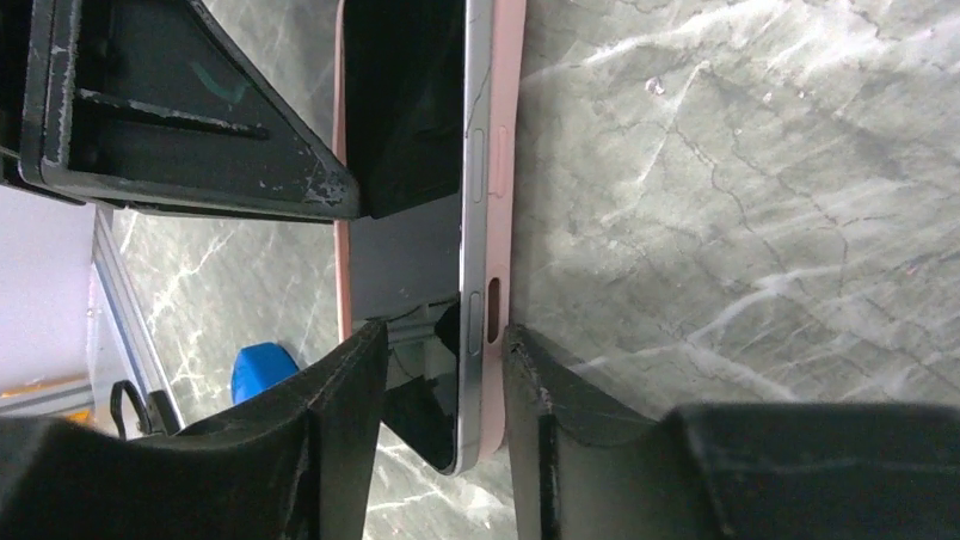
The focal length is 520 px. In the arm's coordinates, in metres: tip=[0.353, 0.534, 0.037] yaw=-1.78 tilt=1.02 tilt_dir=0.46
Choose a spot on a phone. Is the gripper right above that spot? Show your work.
Phone: pixel (430, 36)
Going straight down, the gripper lands at: (446, 332)
Gap right in the image ~ -0.003 m
Gap up in the image ~ 0.081 m
Image right, in the arm's axes = (cos(yaw), sin(yaw)) = (cos(-1.78), sin(-1.78)) = (-0.208, -0.978)
Image up, in the arm's axes = (-sin(yaw), cos(yaw)) = (0.978, -0.208)
Move = gap right * image right + gap up * image up = -0.003 * (-0.208, -0.978) + 0.081 * (0.978, -0.208) = (0.080, -0.014) m
Target = tip + move = (0.353, 0.534) + (0.080, -0.014) = (0.433, 0.520) m
Distance to move = sqrt(0.080**2 + (-0.014)**2) = 0.081 m
Lined up (within 0.02 m)? 0.081 >= 0.02, so no
